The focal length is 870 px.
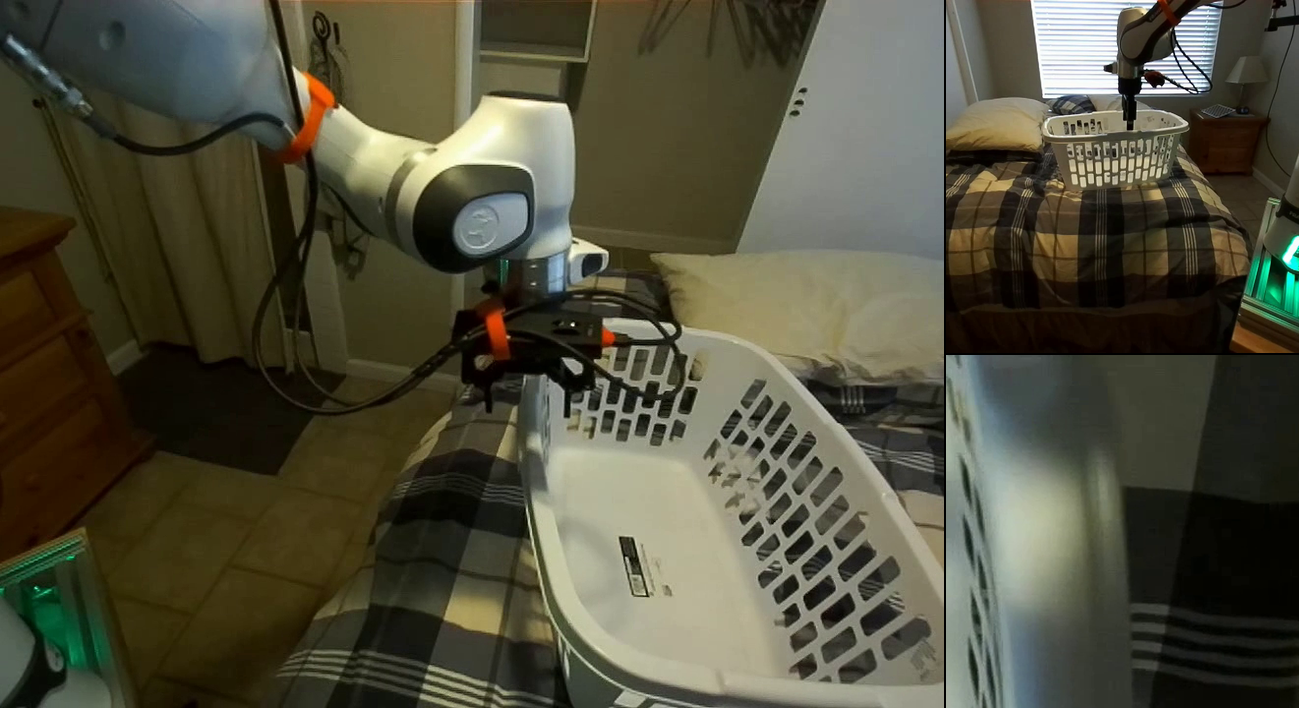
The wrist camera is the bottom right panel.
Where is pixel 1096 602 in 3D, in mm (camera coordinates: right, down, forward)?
(-6, 15, 189)

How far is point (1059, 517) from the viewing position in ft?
0.590

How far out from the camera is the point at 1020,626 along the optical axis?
186mm

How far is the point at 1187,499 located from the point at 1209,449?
26 millimetres

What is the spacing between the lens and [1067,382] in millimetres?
177

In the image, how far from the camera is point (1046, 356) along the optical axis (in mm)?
174

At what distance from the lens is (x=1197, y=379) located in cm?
42.2

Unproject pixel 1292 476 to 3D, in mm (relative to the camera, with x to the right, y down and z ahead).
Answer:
(78, -26, 444)

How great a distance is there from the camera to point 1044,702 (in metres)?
0.191

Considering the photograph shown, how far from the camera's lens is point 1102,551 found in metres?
0.188

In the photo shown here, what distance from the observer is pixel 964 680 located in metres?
0.450

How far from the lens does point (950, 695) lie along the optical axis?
45.2 centimetres

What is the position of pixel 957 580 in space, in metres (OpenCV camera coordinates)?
(-0.084, 0.025, 0.439)
